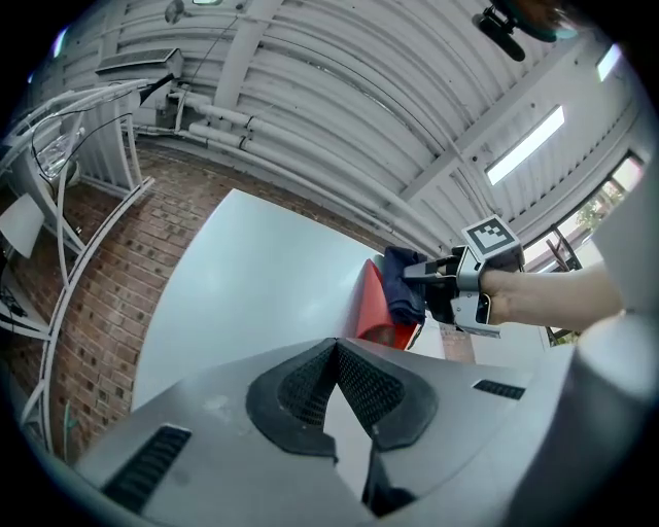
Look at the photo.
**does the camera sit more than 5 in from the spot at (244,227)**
yes

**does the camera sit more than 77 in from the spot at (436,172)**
no

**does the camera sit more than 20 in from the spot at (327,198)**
yes

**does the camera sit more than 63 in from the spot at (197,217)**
no

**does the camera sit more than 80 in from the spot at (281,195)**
no

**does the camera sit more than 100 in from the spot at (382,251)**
no

